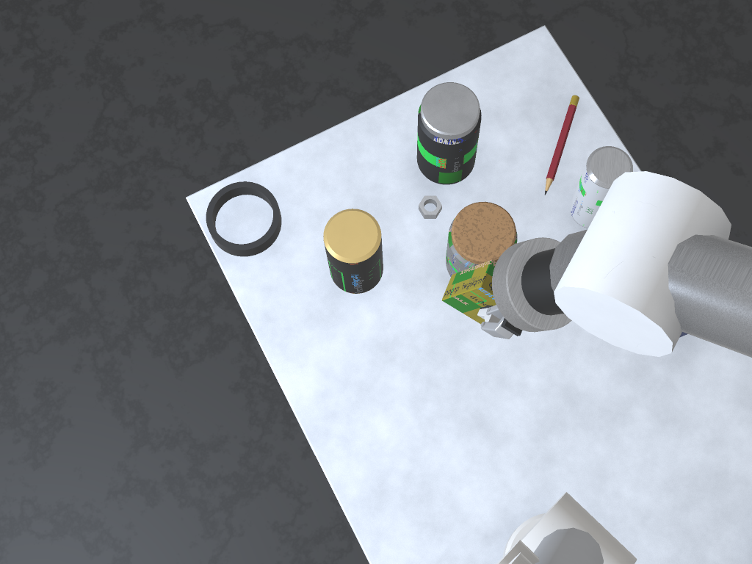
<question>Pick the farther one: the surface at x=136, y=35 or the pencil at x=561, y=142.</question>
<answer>surface at x=136, y=35</answer>
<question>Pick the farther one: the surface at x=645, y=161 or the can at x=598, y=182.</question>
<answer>surface at x=645, y=161</answer>
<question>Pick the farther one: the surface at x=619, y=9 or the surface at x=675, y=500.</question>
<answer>surface at x=619, y=9</answer>
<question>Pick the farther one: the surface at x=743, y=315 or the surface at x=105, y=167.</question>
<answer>surface at x=105, y=167</answer>
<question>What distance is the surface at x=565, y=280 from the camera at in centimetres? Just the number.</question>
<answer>79</answer>
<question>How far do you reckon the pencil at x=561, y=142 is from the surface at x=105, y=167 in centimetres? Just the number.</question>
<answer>132</answer>
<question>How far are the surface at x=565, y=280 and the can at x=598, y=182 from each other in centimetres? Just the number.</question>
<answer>45</answer>
